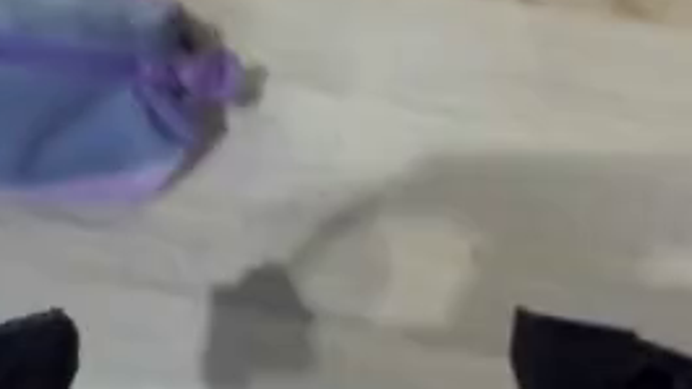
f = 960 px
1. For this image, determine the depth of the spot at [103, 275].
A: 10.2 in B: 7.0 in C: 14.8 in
C
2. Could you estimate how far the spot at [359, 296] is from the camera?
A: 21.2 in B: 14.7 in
B
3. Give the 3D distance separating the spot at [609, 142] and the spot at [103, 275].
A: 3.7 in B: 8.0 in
B
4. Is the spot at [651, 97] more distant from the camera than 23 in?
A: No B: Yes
A
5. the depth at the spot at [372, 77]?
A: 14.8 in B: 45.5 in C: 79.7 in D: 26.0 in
A
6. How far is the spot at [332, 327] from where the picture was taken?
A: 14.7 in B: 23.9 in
A
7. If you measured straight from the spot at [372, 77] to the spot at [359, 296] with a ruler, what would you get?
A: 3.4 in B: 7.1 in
A
